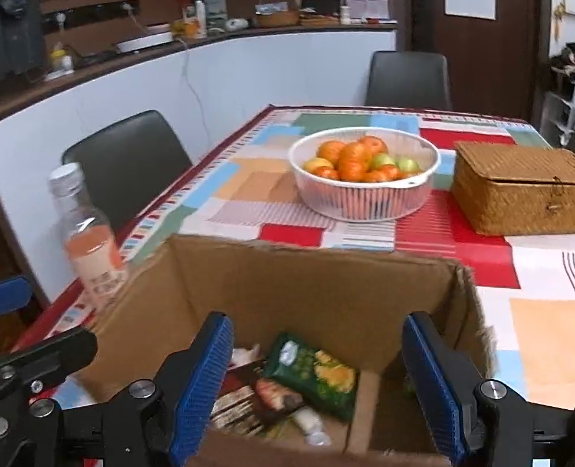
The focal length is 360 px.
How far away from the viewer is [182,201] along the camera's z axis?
2.109ft

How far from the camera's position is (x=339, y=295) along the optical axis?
0.268 m

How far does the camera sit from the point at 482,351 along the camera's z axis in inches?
6.44

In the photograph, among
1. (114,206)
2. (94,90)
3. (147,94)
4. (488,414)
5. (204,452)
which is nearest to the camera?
(488,414)

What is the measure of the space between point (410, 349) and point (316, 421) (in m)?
0.204

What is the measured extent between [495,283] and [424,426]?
227 mm

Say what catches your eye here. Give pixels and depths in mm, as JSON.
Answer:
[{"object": "dark cracker pack", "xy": [253, 398], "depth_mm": 268}, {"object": "open cardboard box", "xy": [312, 286], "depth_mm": 271}, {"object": "green cracker pack", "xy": [315, 371], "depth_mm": 289}, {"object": "wicker box", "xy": [530, 189], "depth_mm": 430}]

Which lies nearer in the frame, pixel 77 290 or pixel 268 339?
pixel 268 339

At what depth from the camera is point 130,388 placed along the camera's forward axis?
0.079 meters

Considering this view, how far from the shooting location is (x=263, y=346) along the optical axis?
32.8cm

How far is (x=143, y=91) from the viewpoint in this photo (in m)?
1.231

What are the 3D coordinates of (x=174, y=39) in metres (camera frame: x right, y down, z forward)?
(-0.513, -0.846, 1.390)

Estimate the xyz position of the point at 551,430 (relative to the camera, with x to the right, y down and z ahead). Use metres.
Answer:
(0.061, 0.048, 0.060)

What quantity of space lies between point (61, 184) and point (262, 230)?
30.2cm

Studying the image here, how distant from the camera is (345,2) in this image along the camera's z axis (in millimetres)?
1778

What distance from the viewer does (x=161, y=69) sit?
1312mm

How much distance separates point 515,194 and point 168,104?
52.97 inches

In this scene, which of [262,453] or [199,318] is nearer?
[262,453]
